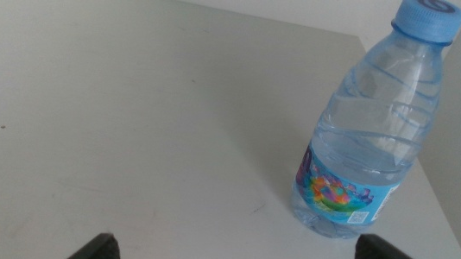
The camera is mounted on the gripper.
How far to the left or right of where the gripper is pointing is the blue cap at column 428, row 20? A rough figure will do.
My estimate is 10 centimetres right.
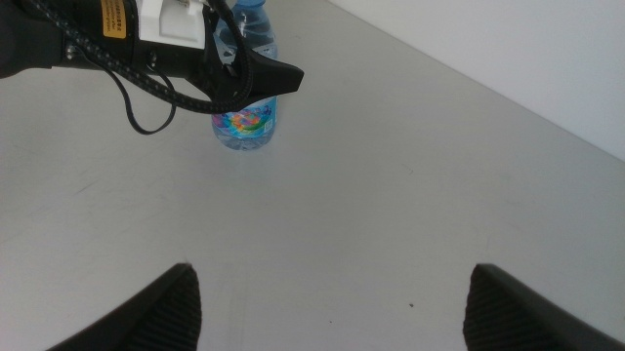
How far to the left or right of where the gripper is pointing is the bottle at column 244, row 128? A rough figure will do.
My estimate is 7 centimetres left.
